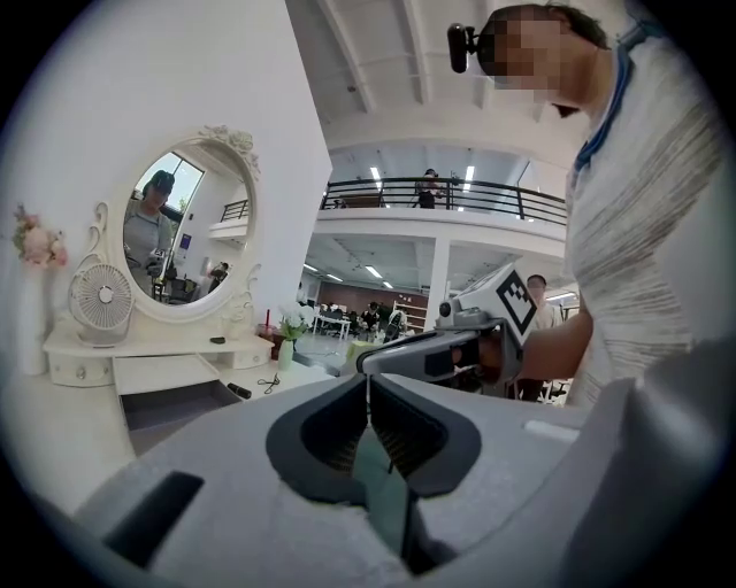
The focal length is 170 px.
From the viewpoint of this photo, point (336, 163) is 4.06 m away.
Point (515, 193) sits 2.55 m from the camera.
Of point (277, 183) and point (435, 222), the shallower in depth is point (277, 183).
